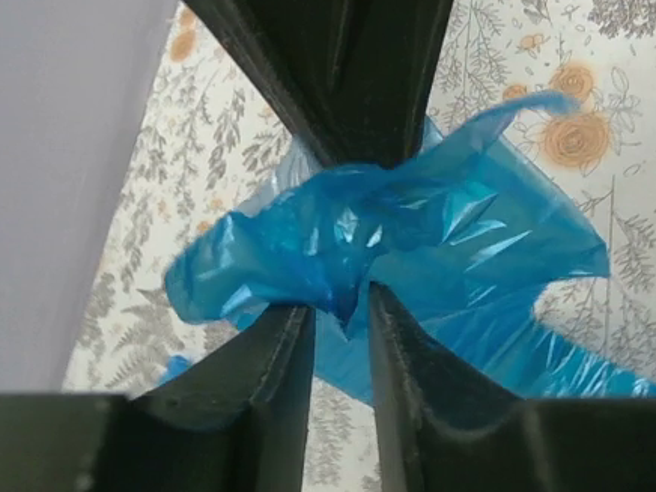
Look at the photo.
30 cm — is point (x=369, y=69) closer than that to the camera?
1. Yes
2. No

1

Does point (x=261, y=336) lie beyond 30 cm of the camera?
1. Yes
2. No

2

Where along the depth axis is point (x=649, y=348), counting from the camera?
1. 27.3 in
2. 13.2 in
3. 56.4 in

2

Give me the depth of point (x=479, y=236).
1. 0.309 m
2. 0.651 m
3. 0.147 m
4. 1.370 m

3

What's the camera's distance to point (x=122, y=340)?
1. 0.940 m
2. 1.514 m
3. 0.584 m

3

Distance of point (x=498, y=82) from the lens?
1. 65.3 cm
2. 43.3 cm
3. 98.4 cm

2

